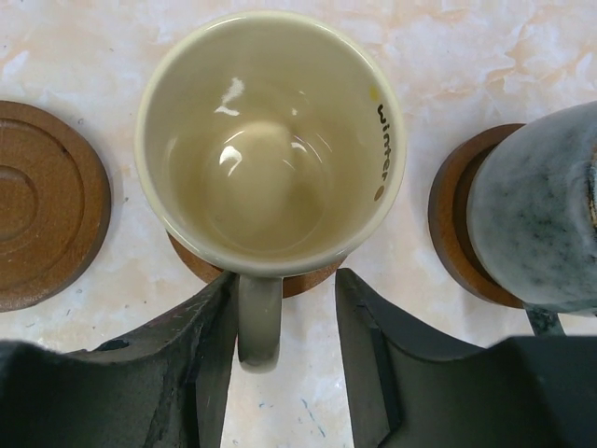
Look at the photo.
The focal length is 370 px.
1. Between the dark brown coaster seen at (x=295, y=285) and the white mug seen at (x=270, y=137), how far is it?
A. 0.082 metres B. 0.052 metres
A
2. Determine the physical width of the white mug seen at (x=270, y=137).
A. 0.078 metres B. 0.221 metres C. 0.131 metres
A
3. Please tell me the depth of the dark brown coaster seen at (x=295, y=285) as seen from the camera.
A. 0.198 metres B. 0.104 metres
A
4. Report the depth value at the white mug seen at (x=270, y=137).
A. 0.289 metres B. 0.986 metres C. 0.156 metres D. 0.534 metres
C
